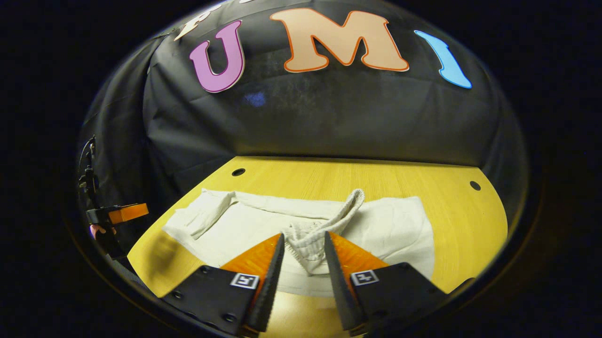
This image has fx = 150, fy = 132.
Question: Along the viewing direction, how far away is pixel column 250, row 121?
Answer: About 49 centimetres.

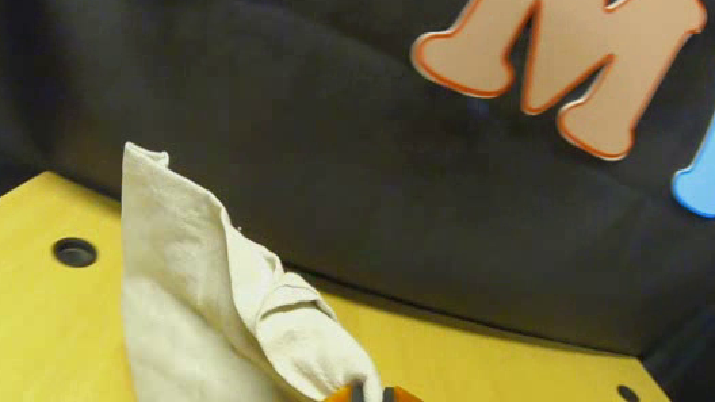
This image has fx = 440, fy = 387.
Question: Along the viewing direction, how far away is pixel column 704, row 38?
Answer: About 35 centimetres.

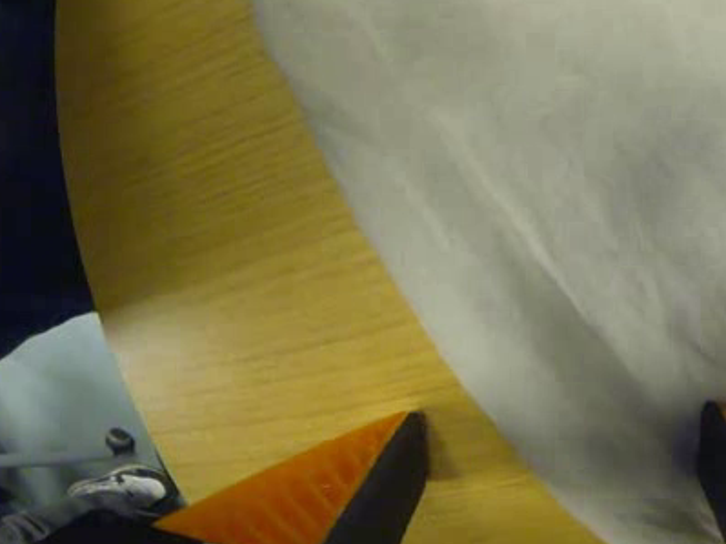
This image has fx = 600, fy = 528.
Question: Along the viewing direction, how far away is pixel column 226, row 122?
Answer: About 15 centimetres.

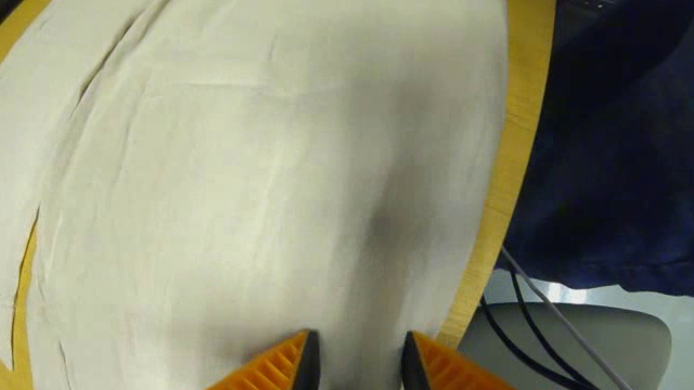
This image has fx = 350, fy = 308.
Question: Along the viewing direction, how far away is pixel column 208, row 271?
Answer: About 16 centimetres.

